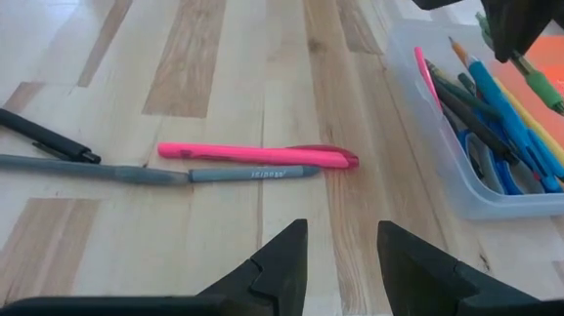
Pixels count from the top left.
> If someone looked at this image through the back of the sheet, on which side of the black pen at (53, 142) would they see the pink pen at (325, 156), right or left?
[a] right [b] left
b
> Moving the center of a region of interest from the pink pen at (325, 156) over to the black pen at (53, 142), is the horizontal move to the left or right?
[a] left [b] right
a
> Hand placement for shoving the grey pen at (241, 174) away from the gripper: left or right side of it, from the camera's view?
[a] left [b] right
b
